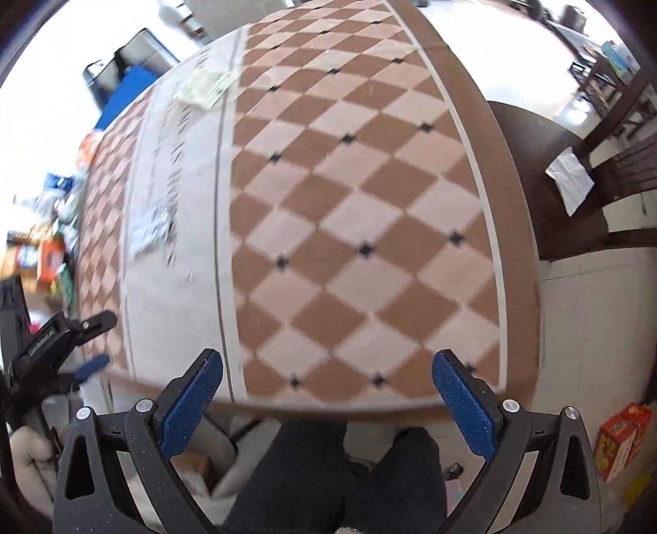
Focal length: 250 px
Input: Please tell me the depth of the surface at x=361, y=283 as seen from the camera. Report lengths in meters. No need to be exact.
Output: 0.23 meters from the camera.
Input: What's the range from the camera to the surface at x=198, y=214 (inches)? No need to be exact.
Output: It's roughly 12 inches from the lens.
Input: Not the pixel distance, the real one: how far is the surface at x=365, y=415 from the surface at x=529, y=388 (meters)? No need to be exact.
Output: Around 0.18 meters.
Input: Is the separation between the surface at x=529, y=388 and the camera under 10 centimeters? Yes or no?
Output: No.
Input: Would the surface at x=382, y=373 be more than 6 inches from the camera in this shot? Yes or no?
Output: Yes.
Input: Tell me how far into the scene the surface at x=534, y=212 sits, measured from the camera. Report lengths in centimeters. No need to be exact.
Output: Approximately 43 centimeters.
